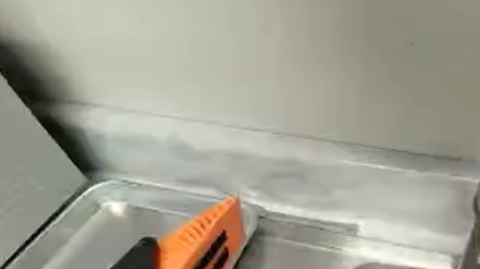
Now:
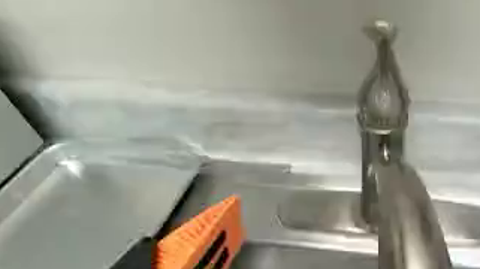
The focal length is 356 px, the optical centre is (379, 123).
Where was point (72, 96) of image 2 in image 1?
[119, 130]
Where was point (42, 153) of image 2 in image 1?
[85, 192]
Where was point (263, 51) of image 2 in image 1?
[342, 98]
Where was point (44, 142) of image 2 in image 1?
[87, 180]
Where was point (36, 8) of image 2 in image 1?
[87, 35]
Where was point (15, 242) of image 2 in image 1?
out of view
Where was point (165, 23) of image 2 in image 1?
[230, 60]
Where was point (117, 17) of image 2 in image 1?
[176, 51]
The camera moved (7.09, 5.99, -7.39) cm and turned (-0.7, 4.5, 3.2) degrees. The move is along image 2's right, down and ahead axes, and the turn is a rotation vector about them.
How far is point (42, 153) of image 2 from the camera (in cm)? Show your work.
Same point in image 1: (85, 192)
Lens distortion: too large to triangulate
Depth ≈ 47.9 cm
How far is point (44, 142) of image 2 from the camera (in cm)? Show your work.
Same point in image 1: (87, 180)
Lens distortion: too large to triangulate
Depth ≈ 49.5 cm
